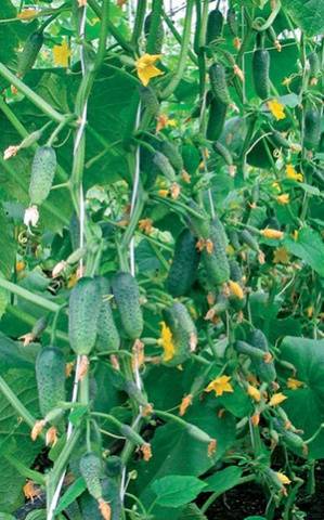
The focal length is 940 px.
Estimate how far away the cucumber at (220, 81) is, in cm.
116.5
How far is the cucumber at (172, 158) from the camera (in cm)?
111.4
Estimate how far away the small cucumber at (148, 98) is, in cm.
108.1
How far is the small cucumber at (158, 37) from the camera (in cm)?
116.3
